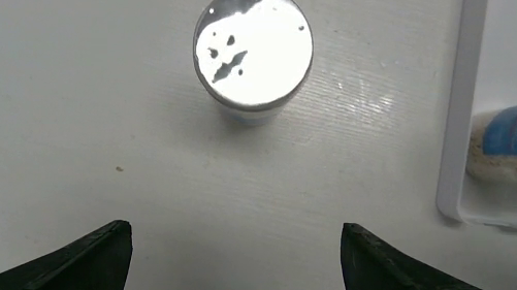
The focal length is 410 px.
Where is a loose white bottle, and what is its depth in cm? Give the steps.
Position in the image: (254, 46)
Edge pixels: (210, 3), (294, 93)
Span in pixels = √((294 − 210)² + (93 − 3)²) = 123 px
True span ≈ 5.7 cm
Distance = focal length × true span ÷ span in pixels = 410 × 5.7 ÷ 123 = 19.0 cm
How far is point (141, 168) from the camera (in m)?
0.34
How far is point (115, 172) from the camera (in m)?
0.34
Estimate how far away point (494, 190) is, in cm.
34.2
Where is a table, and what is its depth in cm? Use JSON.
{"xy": [51, 120], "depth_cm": 34.1}
